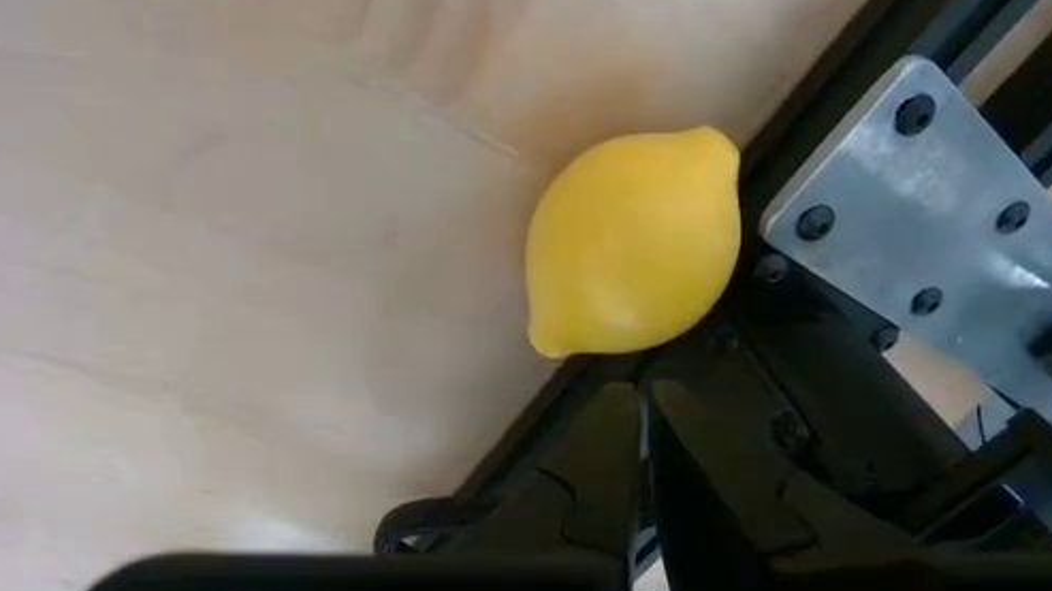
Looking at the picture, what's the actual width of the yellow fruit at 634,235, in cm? Approx. 5cm
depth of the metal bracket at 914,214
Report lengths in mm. Approx. 167mm
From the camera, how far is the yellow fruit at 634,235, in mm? Approx. 147mm
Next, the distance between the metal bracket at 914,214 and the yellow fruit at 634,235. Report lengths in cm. Approx. 7cm
